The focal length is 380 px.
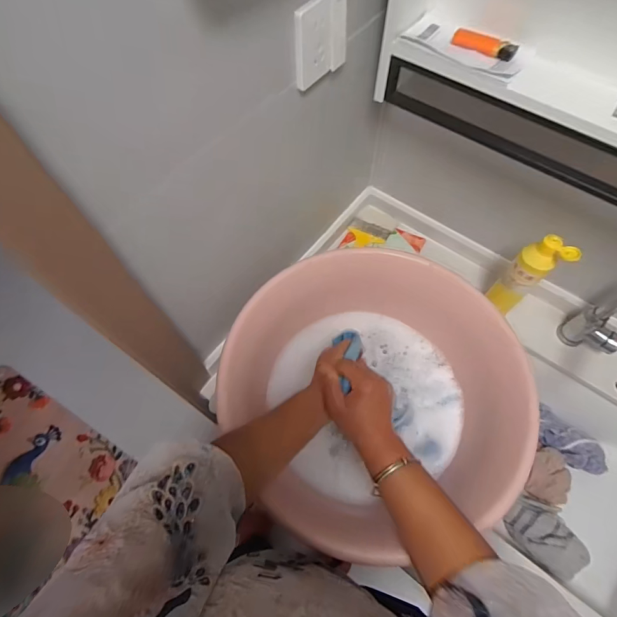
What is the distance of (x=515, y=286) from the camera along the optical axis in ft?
2.120

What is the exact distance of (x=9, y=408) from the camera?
4.906 ft

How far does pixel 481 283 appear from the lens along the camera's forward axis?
2.651 ft

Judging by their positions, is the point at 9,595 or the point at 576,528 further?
the point at 9,595

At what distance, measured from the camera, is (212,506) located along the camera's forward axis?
14.39 inches

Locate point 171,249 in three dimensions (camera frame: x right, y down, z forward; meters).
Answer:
(-0.166, -0.072, 0.455)

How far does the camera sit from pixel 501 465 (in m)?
0.489

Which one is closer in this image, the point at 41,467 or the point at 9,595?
the point at 9,595

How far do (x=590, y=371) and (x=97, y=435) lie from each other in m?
1.574

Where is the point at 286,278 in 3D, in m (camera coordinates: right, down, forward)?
(-0.034, -0.047, 0.590)

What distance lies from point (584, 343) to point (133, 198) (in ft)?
2.651

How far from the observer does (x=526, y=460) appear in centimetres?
46.7

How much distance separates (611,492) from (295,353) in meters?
0.637

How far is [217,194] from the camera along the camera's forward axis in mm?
481

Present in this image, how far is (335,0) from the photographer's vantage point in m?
0.426

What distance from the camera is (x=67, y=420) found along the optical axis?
1460mm

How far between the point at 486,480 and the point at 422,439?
0.416 feet

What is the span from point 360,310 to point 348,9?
1.351ft

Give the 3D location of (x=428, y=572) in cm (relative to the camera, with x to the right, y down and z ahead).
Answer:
(11.7, 25.7, 36.5)

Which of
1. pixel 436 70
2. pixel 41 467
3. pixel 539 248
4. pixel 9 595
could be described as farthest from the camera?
pixel 41 467

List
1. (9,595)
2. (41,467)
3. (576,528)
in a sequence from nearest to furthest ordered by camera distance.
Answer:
1. (576,528)
2. (9,595)
3. (41,467)

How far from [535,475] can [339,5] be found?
32.44 inches

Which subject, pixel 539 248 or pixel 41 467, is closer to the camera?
pixel 539 248
